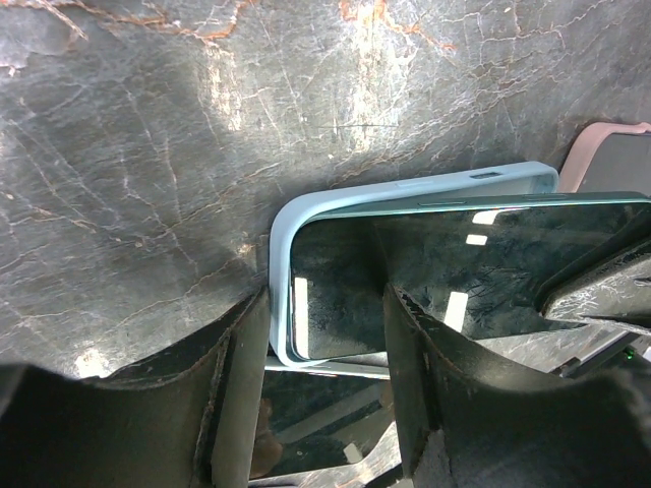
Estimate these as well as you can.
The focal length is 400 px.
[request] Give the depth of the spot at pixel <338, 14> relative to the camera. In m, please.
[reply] 0.116
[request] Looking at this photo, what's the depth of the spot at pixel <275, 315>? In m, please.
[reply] 0.146
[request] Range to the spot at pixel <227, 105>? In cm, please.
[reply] 11.2
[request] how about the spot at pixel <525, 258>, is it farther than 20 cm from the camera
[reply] No.
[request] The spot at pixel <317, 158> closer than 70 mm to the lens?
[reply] No.
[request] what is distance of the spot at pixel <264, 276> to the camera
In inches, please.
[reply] 5.8
